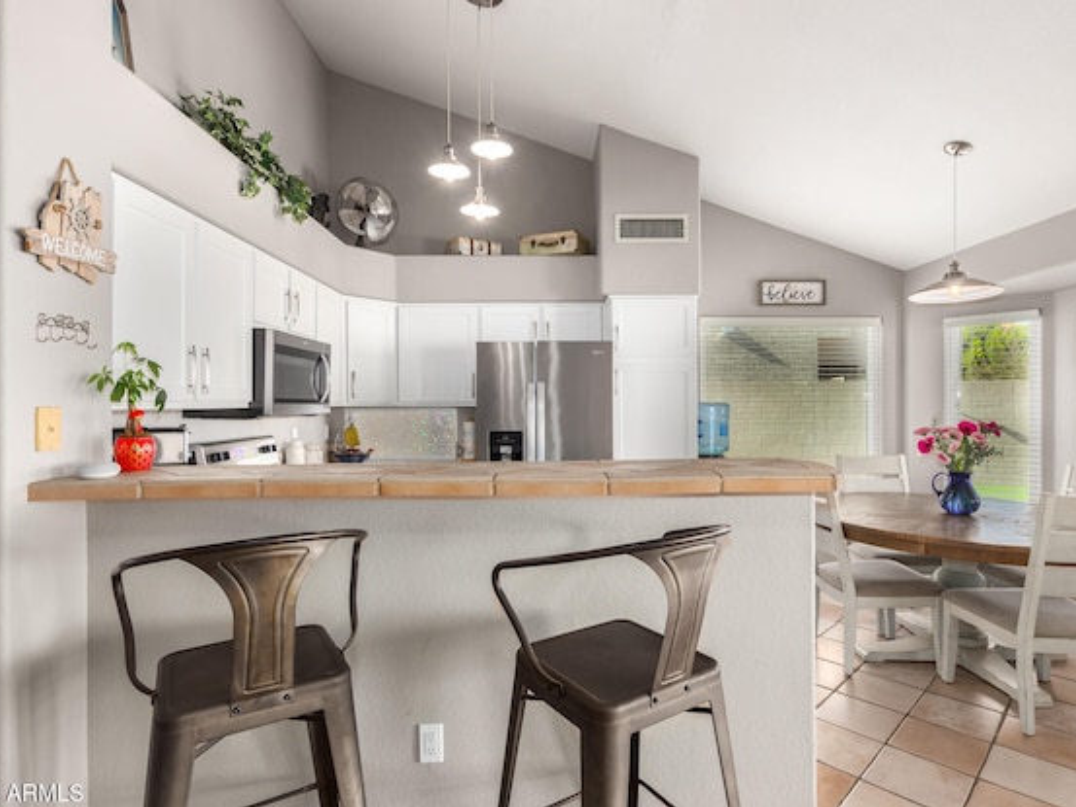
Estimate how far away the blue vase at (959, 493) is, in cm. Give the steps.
Endpoints: (934, 493), (978, 493)
Real span: about 21.1 cm
Apparent span = 978 - 934 = 44 px
Focal length: about 610 px
Distance = focal length * real span / apparent span = 610 * 21.1 / 44 = 292.5 cm
